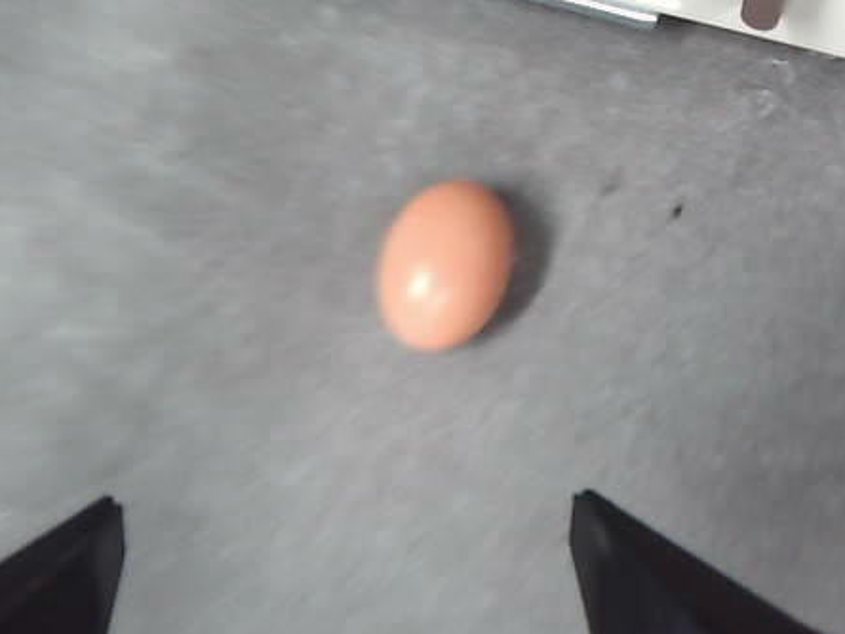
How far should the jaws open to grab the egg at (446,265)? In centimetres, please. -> 4.5 cm
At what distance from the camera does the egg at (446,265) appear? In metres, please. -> 0.278 m
